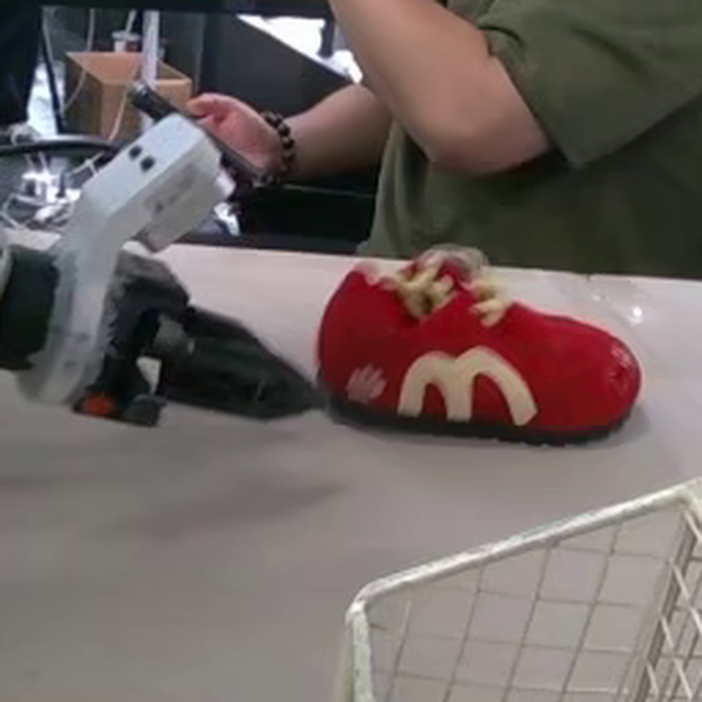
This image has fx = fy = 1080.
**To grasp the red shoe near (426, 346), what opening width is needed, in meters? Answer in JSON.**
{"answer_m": 0.073}

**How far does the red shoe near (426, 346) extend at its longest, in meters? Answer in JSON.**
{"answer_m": 0.148}

